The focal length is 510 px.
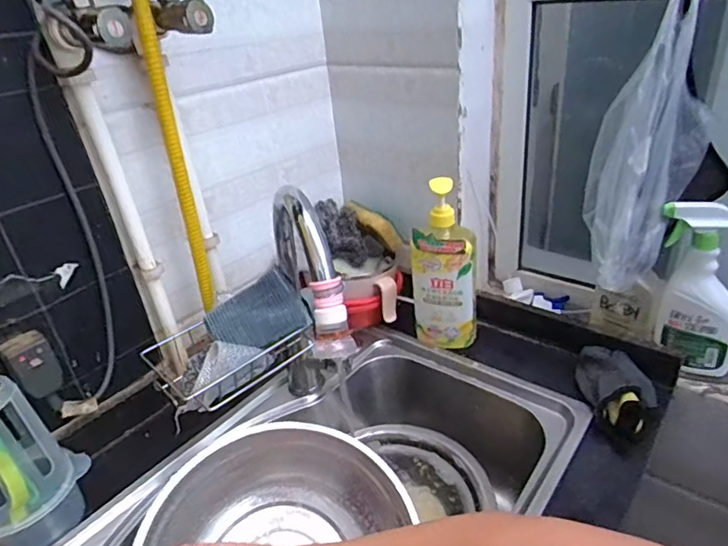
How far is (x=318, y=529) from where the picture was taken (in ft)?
1.846

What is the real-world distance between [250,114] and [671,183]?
592 mm

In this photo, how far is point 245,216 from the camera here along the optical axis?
808 mm

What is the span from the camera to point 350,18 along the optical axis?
2.580 ft

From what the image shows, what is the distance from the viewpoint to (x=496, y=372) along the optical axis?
29.13 inches

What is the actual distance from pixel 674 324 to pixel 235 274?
64.6 centimetres

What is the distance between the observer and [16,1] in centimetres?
51.8

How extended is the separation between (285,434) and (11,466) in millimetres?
281

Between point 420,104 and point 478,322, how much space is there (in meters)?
0.361

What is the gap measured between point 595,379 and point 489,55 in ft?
1.625

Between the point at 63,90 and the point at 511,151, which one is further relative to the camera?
the point at 511,151

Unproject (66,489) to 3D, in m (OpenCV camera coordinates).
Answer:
(-0.333, 0.243, 0.596)

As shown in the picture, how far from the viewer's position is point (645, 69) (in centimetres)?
59.6

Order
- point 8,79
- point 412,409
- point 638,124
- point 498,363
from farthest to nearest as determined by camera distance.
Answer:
point 412,409
point 498,363
point 638,124
point 8,79

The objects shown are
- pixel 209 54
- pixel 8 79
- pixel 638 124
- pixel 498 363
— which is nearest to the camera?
pixel 8 79

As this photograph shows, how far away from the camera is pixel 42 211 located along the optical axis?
1.969ft

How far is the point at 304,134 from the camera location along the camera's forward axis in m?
0.869

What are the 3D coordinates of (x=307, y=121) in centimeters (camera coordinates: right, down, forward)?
(-9.4, -25.4, 86.4)

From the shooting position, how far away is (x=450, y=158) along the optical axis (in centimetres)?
78.2

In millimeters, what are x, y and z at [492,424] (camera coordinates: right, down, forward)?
(193, 226, 757)

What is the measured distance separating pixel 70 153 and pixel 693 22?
721 millimetres

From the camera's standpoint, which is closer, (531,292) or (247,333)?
(247,333)

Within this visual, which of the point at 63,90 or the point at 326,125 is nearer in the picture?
the point at 63,90
